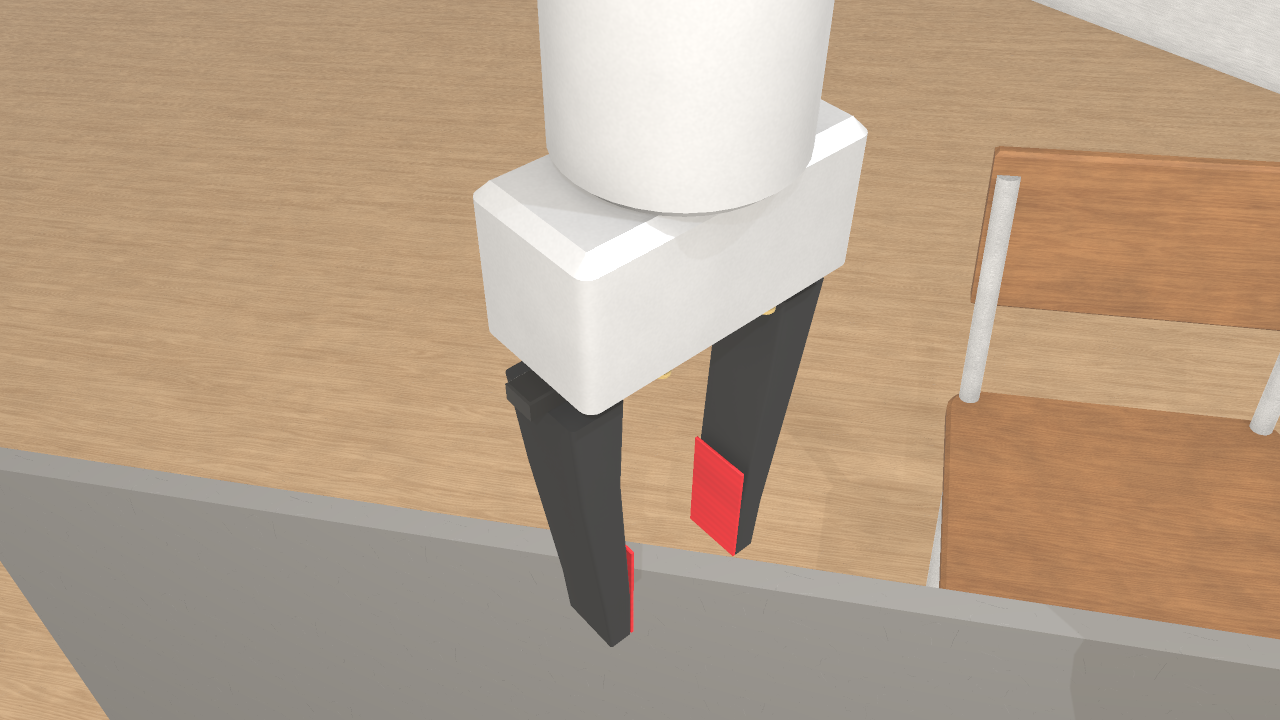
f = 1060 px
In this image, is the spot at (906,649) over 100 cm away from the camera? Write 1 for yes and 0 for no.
0
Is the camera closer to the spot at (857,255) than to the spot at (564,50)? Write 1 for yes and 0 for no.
0
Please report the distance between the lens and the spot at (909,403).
219 cm
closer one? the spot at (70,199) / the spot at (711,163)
The spot at (711,163)
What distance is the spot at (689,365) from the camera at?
232 cm
